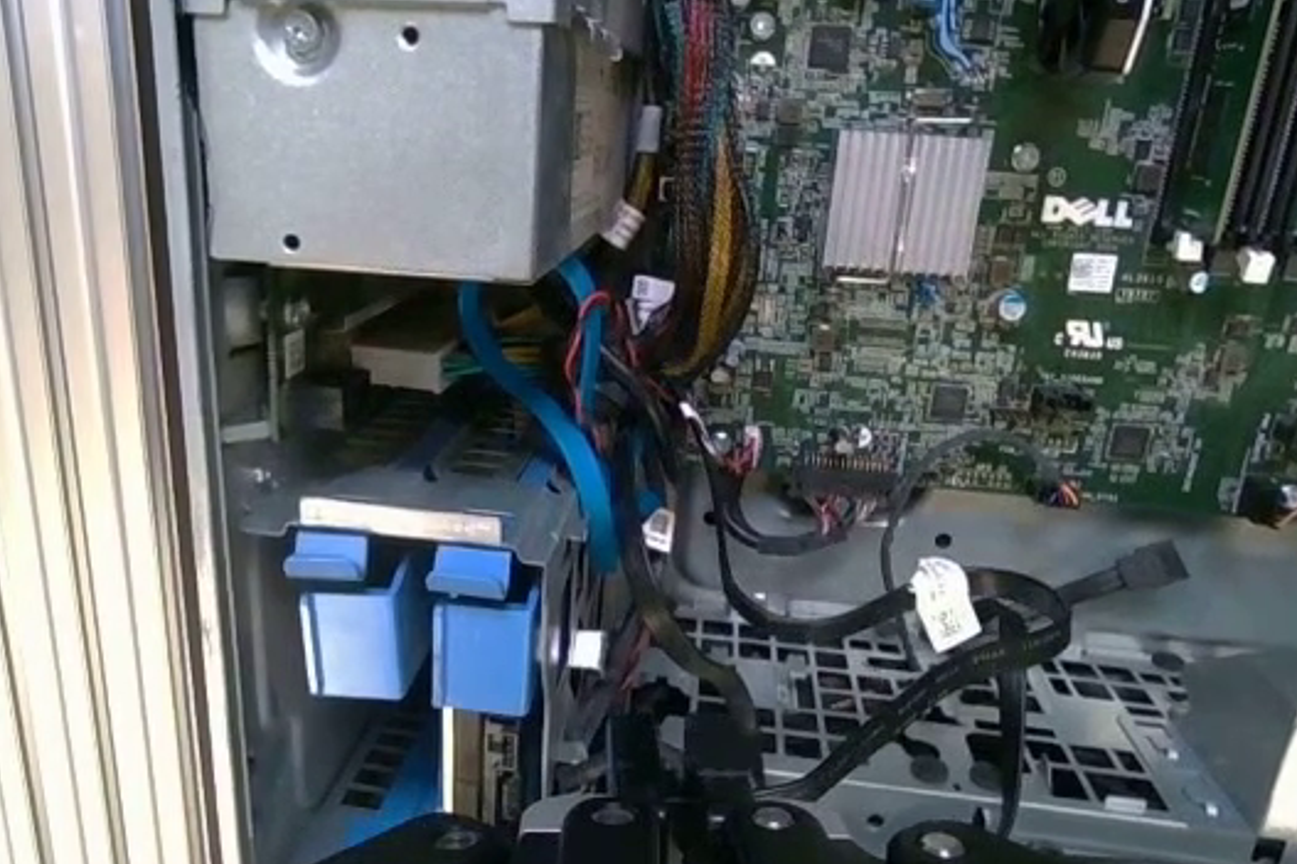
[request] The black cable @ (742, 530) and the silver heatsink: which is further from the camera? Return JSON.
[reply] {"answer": "black cable"}
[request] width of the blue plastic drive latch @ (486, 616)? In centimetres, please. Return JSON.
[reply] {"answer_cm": 2.2}
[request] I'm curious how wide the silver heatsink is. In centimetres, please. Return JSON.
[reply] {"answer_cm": 4.2}
